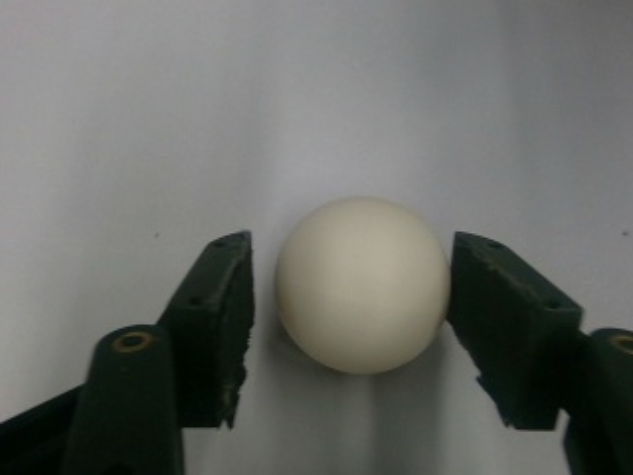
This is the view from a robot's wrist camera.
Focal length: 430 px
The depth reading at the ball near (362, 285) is 8 centimeters.
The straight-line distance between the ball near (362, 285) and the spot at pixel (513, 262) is 3 centimeters.
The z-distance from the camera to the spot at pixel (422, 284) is 8 centimeters.
